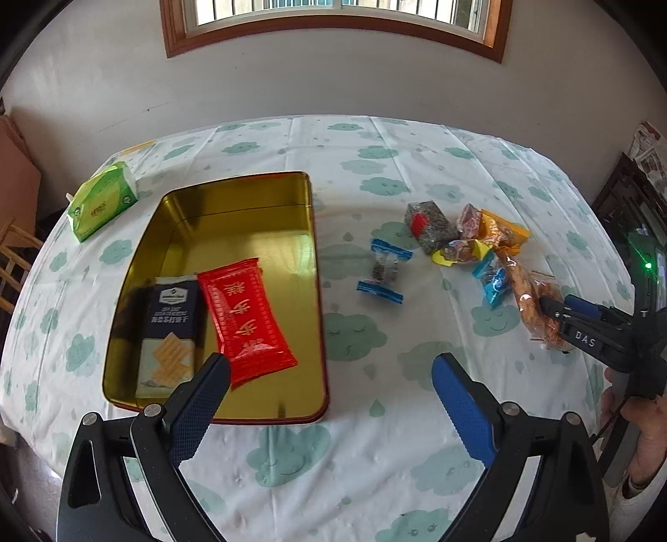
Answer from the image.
Give me the range from the camera to the point at (364, 229). A rough figure will do.
=> 28 cm
How much distance separates the camera from the point at (491, 380)? A rough figure will do.
=> 19 cm
Find the depth of the point at (282, 317). A rough figure will do.
=> 22 cm
Tell me the distance from the viewpoint to the point at (457, 205). A rough figure will do.
=> 31 cm
Is the point at (253, 491) farther from the camera than the point at (478, 350)?
=> No
Say the depth of the point at (348, 217). A rough figure will do.
=> 29 cm
Compute the norm of the vector from the point at (457, 205) to the point at (491, 380). A rough figure will do.
=> 23 cm
